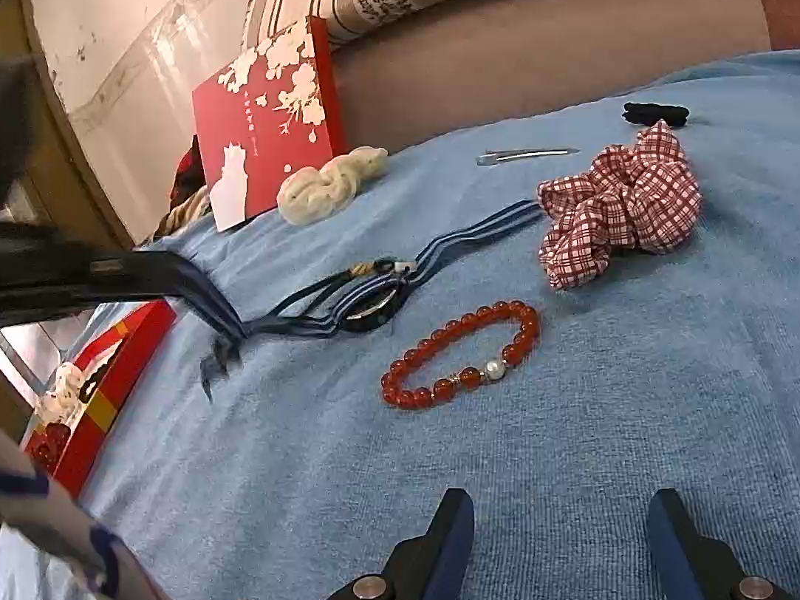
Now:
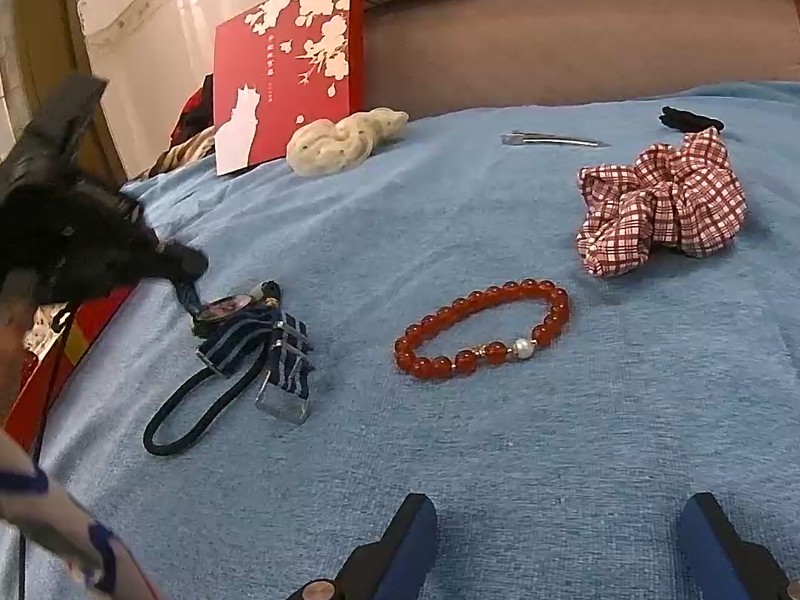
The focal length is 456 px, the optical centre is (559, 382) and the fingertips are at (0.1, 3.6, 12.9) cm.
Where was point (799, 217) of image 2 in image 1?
[767, 196]
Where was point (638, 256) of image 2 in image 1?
[595, 263]
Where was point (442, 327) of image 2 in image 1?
[424, 359]
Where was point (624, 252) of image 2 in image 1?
[579, 262]
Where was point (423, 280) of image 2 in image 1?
[408, 315]
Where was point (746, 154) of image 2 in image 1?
[718, 137]
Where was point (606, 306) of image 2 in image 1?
[574, 316]
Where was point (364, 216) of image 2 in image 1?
[353, 260]
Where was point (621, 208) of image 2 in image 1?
[575, 219]
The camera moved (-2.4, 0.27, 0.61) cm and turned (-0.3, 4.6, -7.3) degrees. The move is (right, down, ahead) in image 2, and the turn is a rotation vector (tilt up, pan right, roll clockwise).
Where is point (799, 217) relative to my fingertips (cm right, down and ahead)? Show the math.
In image 1: (767, 196)
Lens distortion: too large to triangulate
Estimated depth ≈ 20.3 cm
Right of the camera ≈ 12.5 cm
Down from the camera ≈ -8.6 cm
From the fingertips = (right, down, depth) - fingertips = (12.5, -8.6, 20.3) - (0.1, 3.6, 12.9) = (12.4, -12.2, 7.4) cm
If I closed now, would that point be between the fingertips? no
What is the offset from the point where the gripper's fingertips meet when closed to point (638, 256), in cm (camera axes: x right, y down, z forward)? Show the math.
In image 1: (595, 263)
Lens distortion: small
With the camera's turn undone = (595, 263) rotated by (0.3, -4.6, 7.3) degrees = (573, 264)
Shift in x = 573 - 638 = -65 px
Pixels from centre = 573 - 559 = 14 px
Depth = (focal length × move right - pixels from centre × move ahead) / shift = (456 × (-2.4) - 14 × 0.61) / (-65) = (-1094.4 - 8.54) / (-65) = -1102.94 / (-65) = 17.0 cm
Right of the camera ≈ 3.0 cm
Down from the camera ≈ -4.9 cm
From the fingertips = (right, down, depth) - fingertips = (3.0, -4.9, 17.0) - (0.1, 3.6, 12.9) = (2.9, -8.5, 4.1) cm
If I closed now, would that point be between the fingertips? no
